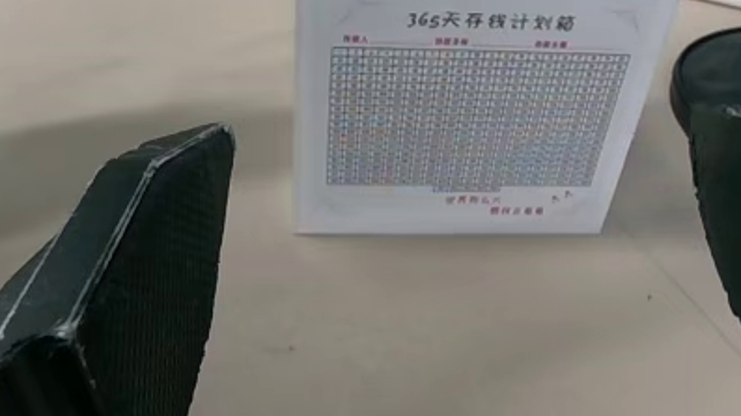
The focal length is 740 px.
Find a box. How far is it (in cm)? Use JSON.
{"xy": [478, 53], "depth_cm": 33.7}
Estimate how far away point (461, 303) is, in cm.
34.7
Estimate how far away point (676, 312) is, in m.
0.35
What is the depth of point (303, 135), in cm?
35.3
